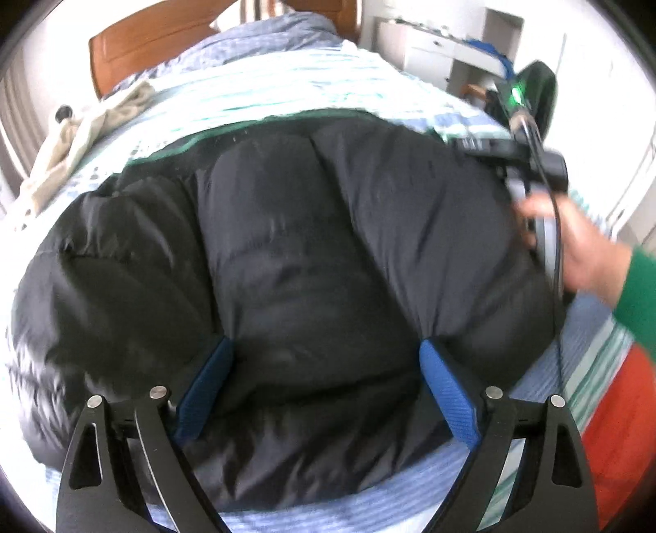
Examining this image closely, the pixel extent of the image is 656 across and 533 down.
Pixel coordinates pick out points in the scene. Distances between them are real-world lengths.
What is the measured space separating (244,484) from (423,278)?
0.137 m

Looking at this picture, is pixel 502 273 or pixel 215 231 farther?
pixel 215 231

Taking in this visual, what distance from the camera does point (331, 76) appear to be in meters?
0.585

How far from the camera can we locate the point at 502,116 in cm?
114.4

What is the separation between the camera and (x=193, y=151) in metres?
0.183

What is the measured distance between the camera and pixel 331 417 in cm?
9.5

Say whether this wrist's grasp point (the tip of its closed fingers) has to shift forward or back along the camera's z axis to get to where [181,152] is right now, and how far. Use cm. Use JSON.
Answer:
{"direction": "forward", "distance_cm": 5.3}

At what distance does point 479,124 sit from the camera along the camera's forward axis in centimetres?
40.2

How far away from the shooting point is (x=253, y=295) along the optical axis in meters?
0.126

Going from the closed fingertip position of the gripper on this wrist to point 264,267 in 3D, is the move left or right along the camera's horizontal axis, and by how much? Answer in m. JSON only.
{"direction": "left", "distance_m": 0.032}

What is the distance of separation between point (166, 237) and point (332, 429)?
0.141 meters

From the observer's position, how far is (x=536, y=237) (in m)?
0.181

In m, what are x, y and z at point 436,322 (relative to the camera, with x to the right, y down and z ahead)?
(0.057, 0.026, 0.121)

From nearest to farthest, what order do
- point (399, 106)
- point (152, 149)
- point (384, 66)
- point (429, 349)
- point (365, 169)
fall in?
point (429, 349) → point (365, 169) → point (152, 149) → point (399, 106) → point (384, 66)

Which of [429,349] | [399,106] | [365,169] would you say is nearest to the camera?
[429,349]

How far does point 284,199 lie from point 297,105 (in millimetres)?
395

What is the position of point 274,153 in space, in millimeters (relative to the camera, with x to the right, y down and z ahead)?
(-37, -85, 163)

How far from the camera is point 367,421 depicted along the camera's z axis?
97mm

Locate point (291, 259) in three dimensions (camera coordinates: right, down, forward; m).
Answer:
(-0.018, -0.007, 0.130)

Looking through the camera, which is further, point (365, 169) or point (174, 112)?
point (174, 112)

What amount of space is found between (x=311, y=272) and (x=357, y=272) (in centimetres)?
2.5

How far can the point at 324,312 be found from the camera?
4.72 inches

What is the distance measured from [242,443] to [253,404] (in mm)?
20

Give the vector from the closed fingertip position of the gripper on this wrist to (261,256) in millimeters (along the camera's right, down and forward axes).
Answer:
(-34, -44, 1)

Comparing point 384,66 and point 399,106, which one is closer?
point 399,106

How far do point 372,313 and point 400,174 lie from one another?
0.092 m

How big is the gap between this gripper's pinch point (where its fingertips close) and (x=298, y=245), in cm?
5.2
